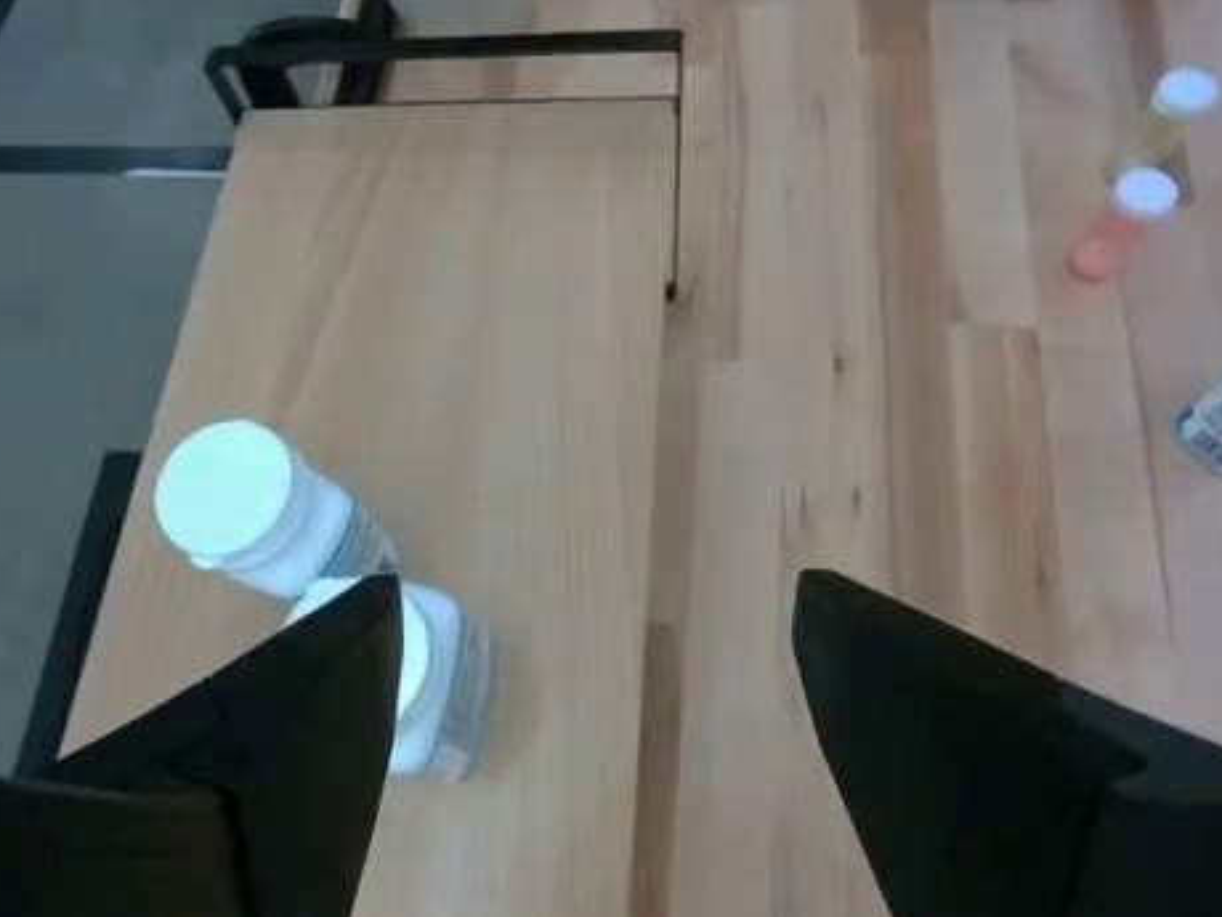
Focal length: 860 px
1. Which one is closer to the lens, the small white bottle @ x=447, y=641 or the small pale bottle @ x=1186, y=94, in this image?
The small white bottle.
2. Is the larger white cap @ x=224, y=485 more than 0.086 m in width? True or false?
False.
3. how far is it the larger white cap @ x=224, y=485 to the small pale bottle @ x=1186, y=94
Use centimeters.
50.0 cm.
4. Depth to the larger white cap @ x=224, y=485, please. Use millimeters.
225 mm.
